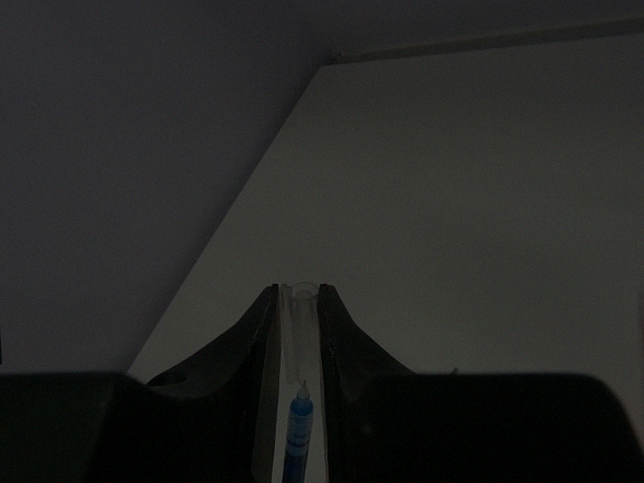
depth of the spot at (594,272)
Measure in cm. 34.7 centimeters
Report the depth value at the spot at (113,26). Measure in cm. 57.3 centimeters
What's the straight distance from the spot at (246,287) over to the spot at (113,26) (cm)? 39.5 centimeters
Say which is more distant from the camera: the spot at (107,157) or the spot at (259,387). the spot at (107,157)
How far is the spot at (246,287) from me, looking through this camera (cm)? 59.1 centimeters
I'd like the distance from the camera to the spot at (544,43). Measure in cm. 53.0 centimeters
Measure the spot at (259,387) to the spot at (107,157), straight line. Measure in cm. 61.2 centimeters
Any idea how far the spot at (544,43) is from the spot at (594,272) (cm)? 32.9 centimeters
